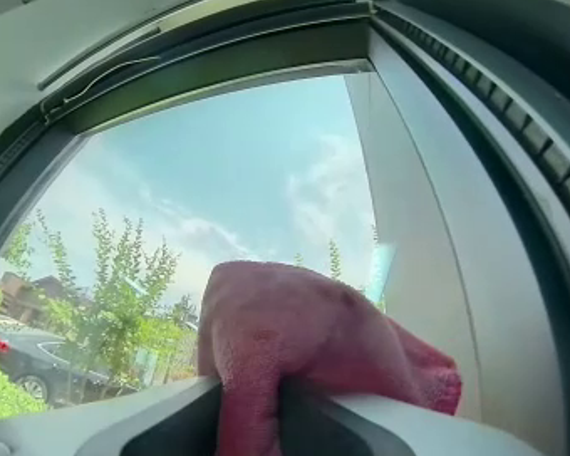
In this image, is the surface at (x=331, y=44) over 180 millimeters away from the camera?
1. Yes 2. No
1
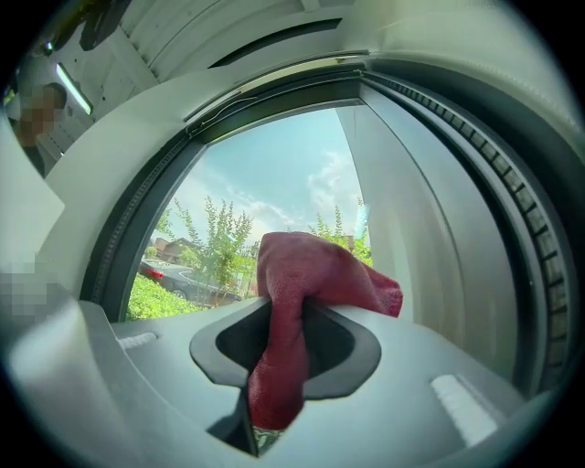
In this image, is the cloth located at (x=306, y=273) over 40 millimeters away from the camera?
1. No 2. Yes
2
